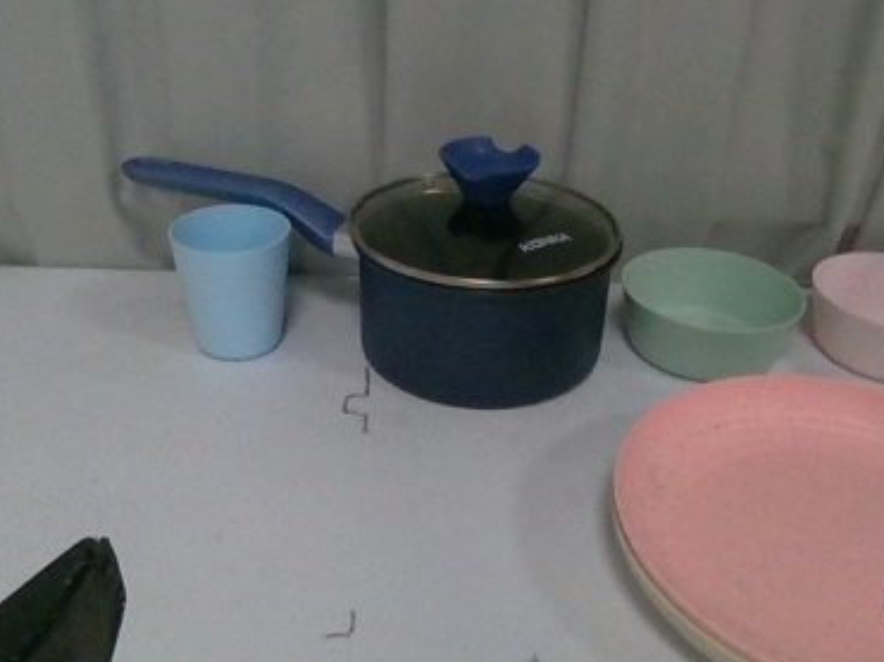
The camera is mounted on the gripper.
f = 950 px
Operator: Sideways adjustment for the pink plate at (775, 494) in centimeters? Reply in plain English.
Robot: Around 18.9 centimeters right.
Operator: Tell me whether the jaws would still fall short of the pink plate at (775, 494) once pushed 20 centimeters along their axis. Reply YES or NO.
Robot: YES.
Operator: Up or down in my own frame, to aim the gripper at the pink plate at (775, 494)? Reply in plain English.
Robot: The gripper should go down.
